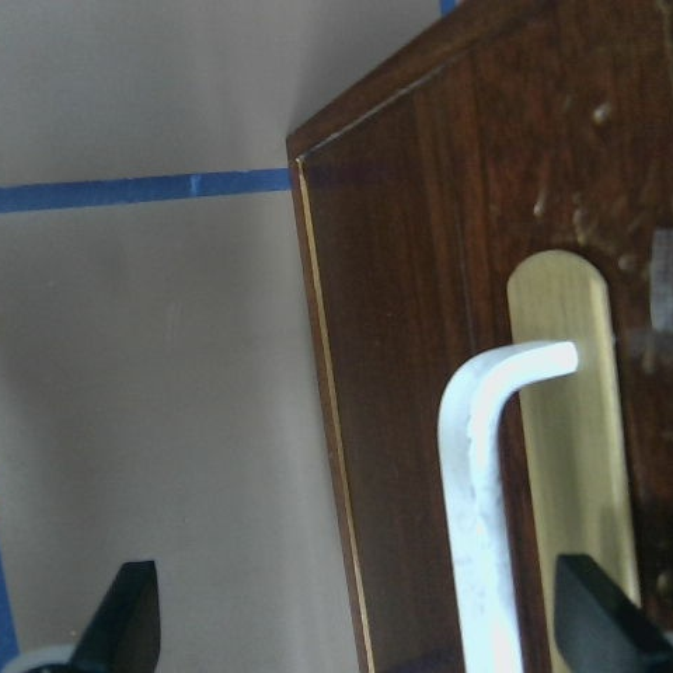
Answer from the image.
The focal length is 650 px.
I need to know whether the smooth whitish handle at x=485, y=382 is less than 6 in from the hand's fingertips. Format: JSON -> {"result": true}
